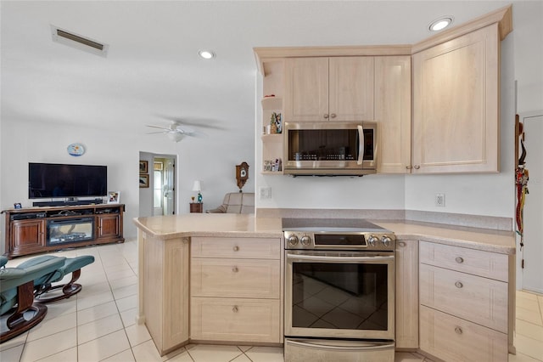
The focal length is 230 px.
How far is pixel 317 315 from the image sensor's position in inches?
60.1

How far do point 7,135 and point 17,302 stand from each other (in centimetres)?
351

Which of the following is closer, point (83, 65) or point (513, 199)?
point (513, 199)

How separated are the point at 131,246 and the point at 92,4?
3.97 m

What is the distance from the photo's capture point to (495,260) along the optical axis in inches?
50.0

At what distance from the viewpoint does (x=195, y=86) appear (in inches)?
104

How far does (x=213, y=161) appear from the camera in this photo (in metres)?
6.15

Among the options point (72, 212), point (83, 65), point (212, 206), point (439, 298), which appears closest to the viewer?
point (439, 298)

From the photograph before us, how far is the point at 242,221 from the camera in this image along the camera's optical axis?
2.01 meters

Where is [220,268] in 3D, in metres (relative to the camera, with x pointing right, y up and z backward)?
(-0.36, -0.61, -1.59)

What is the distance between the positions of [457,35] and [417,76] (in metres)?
0.33

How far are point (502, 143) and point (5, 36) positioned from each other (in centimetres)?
376

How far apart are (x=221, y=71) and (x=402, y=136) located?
1783 millimetres

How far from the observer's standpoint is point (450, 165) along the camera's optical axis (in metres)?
1.71

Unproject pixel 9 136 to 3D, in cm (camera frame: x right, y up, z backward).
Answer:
(-435, 74, -382)

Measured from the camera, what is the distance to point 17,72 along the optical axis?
2.27 m

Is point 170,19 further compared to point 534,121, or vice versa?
point 534,121

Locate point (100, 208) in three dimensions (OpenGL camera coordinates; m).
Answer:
(-3.19, -0.51, -4.29)

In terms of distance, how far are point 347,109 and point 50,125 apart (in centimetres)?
511

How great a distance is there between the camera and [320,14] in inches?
59.7

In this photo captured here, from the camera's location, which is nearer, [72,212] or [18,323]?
[18,323]

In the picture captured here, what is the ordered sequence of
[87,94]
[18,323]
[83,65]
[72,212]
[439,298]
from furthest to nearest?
[72,212] > [87,94] > [83,65] > [18,323] > [439,298]

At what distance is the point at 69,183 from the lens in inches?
165
